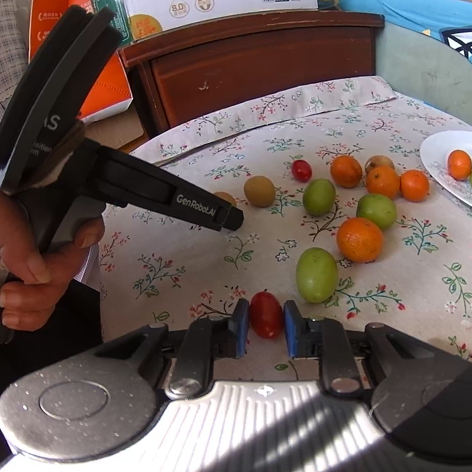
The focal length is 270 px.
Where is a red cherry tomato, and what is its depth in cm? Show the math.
Pixel: (265, 318)
Opposite edges: (266, 291), (266, 339)
Apparent size = 339 - 291 = 48 px
Actual size ≈ 2.6 cm
Distance from the camera = focal length · actual size / apparent size = 270 · 2.6 / 48 = 14.6 cm
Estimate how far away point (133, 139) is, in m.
0.47
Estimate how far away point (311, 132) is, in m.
0.35
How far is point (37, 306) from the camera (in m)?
0.12
